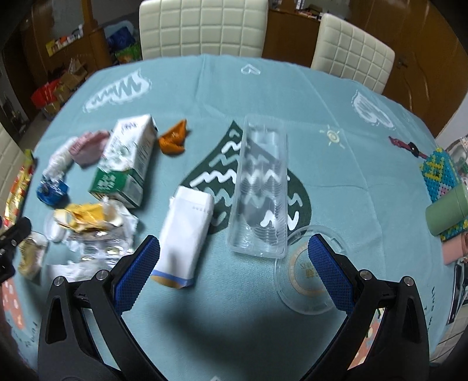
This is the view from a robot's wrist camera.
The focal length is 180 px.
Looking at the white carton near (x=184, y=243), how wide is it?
Approx. 37 mm
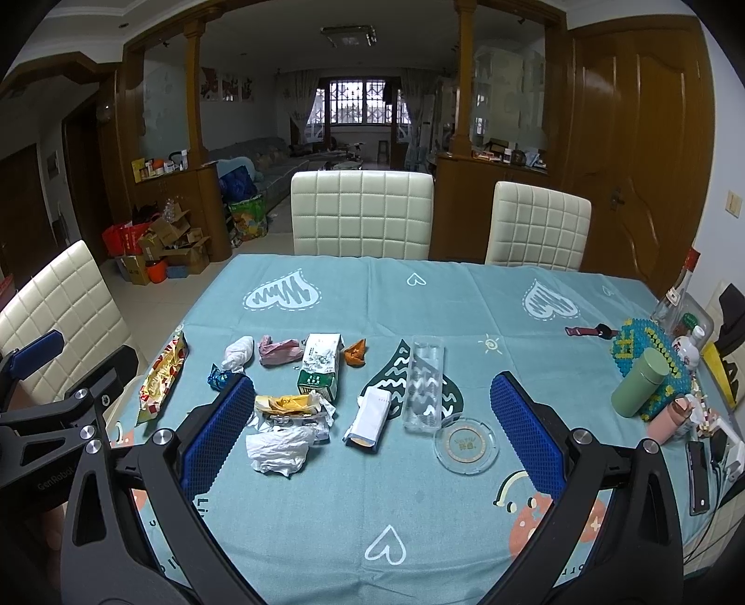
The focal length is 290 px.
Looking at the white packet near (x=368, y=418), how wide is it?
Approx. 37 mm
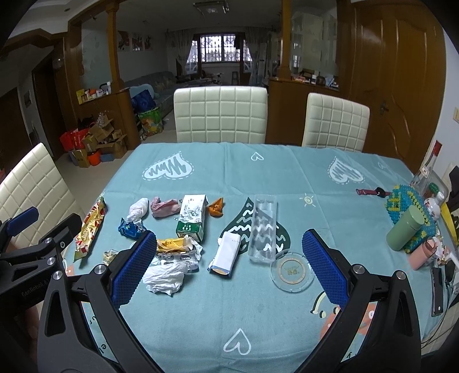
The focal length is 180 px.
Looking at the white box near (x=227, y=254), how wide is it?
Approx. 36 mm
